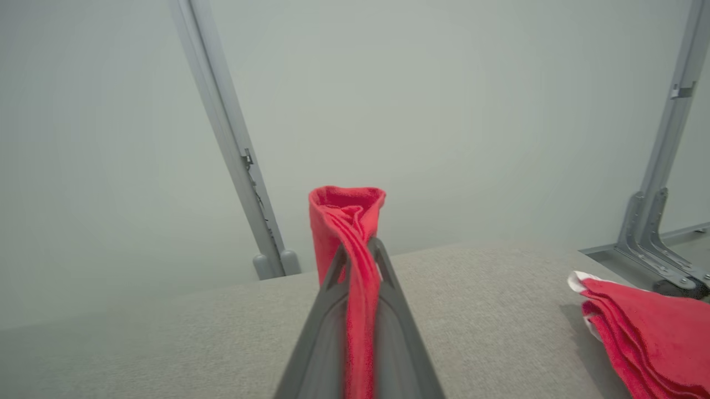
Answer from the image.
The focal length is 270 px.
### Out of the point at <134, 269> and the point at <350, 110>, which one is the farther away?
My answer is the point at <134, 269>.

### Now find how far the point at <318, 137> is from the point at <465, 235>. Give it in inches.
Somewhere around 17.5 inches.

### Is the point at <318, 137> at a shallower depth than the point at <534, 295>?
No.

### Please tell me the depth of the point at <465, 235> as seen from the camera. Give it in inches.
Roughly 28.1 inches.

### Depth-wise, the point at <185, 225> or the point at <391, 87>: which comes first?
Looks like the point at <391, 87>.

